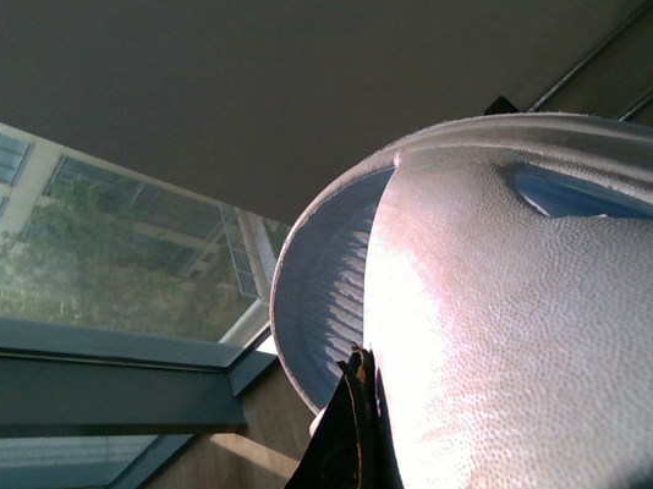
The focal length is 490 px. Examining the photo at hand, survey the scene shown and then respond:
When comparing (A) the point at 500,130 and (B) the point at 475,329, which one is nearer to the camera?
(B) the point at 475,329

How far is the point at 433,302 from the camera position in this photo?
0.078 metres

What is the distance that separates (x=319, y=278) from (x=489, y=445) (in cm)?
10.8

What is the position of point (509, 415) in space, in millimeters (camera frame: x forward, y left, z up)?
(61, -23, -22)

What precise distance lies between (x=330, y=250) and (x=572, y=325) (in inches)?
4.07

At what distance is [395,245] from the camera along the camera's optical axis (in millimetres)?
97

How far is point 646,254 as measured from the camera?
0.062m

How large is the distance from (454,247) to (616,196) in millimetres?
27

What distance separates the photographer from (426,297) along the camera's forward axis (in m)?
0.080

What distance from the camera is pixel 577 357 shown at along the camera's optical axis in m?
0.059

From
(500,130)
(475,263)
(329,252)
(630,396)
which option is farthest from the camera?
(329,252)

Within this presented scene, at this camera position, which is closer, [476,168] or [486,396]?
[486,396]

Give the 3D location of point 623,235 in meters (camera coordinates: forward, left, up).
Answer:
(0.065, -0.041, 0.001)

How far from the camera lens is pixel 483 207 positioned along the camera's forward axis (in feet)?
0.274

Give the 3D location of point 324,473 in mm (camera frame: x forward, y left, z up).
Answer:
(64, 0, -30)

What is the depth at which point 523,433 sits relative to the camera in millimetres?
59

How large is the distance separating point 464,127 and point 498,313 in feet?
0.179

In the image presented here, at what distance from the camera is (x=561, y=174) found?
8.4 cm

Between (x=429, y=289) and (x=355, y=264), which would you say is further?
(x=355, y=264)

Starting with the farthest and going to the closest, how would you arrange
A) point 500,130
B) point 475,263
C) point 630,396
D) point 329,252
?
point 329,252, point 500,130, point 475,263, point 630,396

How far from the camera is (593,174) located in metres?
0.080

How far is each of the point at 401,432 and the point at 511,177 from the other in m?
0.048
